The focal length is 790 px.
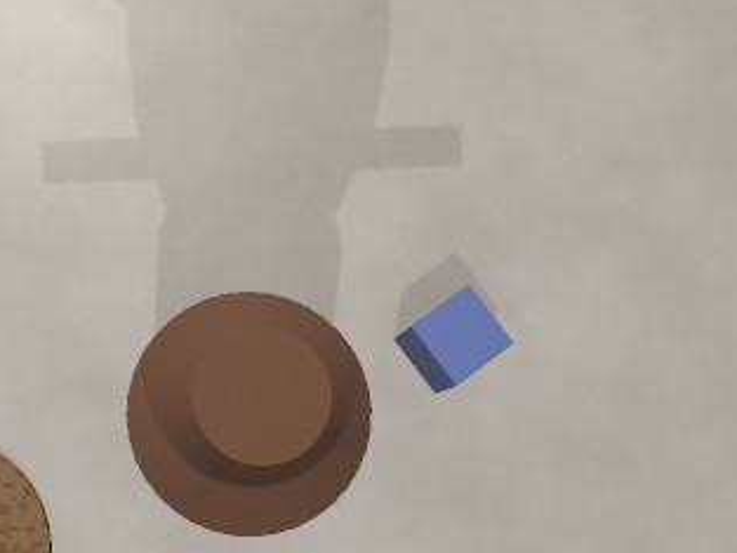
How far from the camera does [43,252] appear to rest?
30.4 centimetres

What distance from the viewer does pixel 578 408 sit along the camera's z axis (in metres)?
0.334

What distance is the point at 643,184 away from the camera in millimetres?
365

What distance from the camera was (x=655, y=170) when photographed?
0.368 metres

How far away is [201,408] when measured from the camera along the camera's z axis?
16.2 cm

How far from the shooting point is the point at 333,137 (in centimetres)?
34.2
